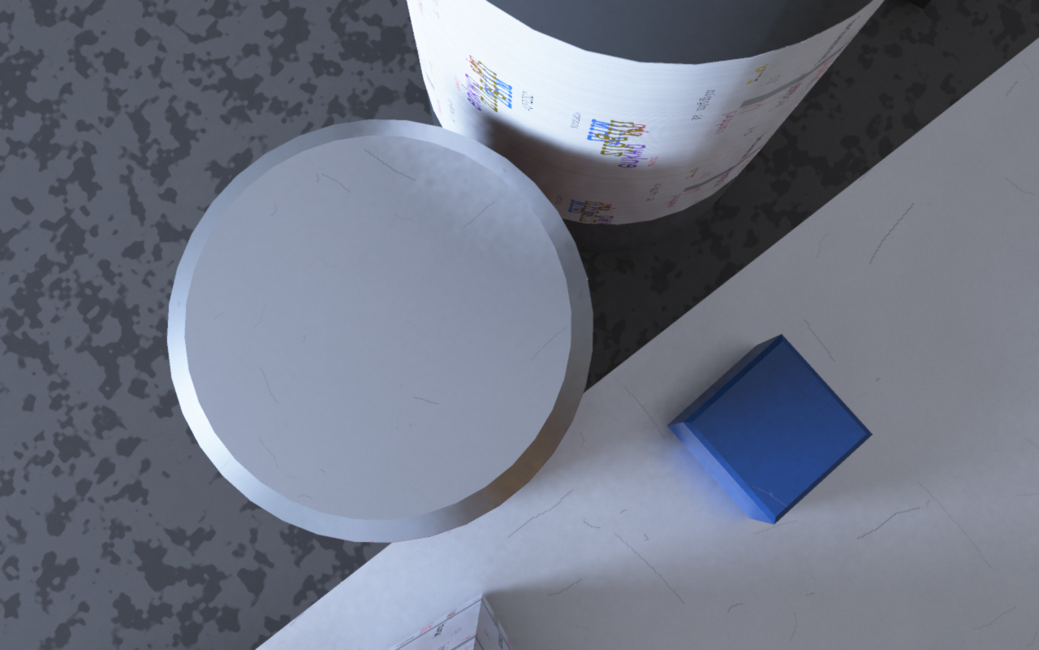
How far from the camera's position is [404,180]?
21.0cm

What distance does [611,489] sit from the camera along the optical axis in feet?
1.03

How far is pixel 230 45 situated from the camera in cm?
32.6

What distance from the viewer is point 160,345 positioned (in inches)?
12.48

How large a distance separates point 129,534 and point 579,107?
184mm

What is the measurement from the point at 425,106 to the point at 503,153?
86 millimetres

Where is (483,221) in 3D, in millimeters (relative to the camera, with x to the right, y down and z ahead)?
(-6, -18, 210)

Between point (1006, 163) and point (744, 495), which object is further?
point (1006, 163)

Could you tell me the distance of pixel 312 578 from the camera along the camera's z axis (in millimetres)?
311

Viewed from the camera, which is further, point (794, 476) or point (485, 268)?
point (794, 476)

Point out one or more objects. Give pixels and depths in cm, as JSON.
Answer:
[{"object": "cube", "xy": [769, 430], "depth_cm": 28.5}]

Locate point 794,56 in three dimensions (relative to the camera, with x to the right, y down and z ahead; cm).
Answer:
(3.9, -3.8, 17.4)

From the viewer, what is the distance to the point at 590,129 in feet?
0.67

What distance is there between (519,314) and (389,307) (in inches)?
0.87

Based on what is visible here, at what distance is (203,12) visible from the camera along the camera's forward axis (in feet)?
1.07

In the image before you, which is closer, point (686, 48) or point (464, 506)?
point (686, 48)

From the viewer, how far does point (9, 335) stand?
317 mm

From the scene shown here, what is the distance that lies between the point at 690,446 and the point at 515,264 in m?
0.11
